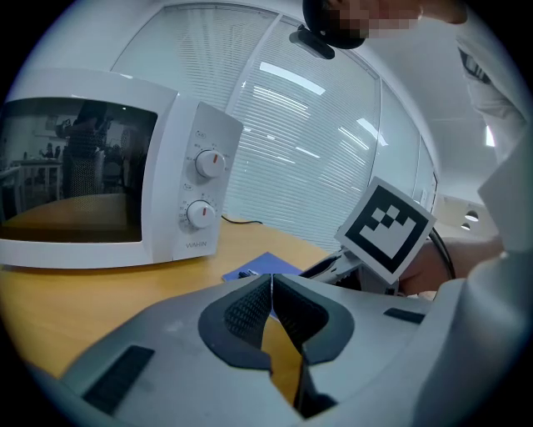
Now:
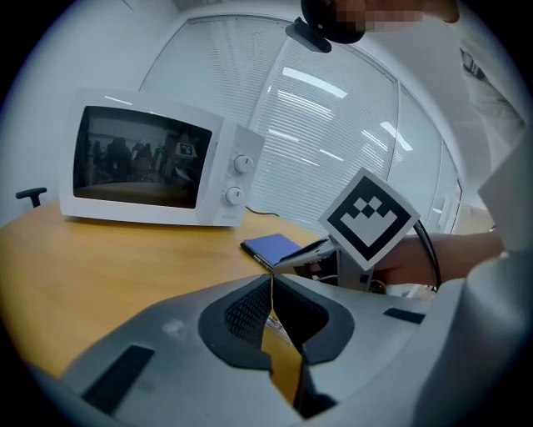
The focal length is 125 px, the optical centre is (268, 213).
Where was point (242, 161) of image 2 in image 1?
[208, 159]
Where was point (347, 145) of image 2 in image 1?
[326, 142]
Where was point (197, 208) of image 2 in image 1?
[145, 240]
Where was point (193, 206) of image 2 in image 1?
[139, 238]
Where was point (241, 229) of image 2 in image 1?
[217, 255]
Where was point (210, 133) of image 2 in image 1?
[154, 116]
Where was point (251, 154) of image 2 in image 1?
[222, 148]
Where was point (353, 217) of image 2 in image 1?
moved
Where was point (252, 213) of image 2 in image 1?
[231, 225]
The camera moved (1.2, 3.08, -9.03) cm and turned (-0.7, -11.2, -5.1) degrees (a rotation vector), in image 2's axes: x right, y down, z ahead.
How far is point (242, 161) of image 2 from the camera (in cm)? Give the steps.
In image 1: (208, 159)
Lens distortion: too large to triangulate
Estimated depth ≈ 25.3 cm
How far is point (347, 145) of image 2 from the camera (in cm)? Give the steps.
In image 1: (326, 142)
Lens distortion: too large to triangulate
Estimated depth ≈ 71.0 cm
